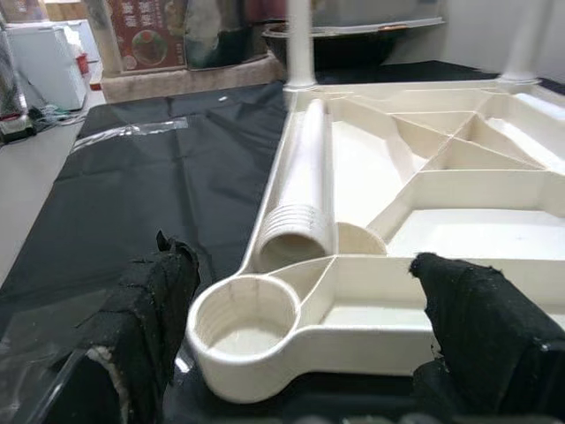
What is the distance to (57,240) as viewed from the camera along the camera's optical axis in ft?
0.988

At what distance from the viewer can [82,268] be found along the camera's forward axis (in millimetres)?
268

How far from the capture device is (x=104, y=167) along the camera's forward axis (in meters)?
0.429

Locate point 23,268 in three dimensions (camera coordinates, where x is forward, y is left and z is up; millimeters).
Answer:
(271, 201, -44)

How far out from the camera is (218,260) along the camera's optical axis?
267 mm

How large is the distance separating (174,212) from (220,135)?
0.669ft

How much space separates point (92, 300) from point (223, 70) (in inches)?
36.12

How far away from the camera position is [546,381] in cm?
6.0

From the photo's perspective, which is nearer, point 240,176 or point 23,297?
point 23,297

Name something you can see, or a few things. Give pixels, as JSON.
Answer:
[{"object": "loose leg", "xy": [301, 181]}]

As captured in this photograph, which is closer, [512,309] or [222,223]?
[512,309]

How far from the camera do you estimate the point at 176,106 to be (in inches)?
26.04

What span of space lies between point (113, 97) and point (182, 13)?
0.289 meters

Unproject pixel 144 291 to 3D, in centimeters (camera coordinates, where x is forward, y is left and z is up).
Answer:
(7.3, 2.9, -1.6)

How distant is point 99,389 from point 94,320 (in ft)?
0.040

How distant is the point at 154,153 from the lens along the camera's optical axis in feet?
1.508

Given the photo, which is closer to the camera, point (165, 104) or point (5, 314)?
point (5, 314)

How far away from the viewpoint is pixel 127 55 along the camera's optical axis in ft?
3.152
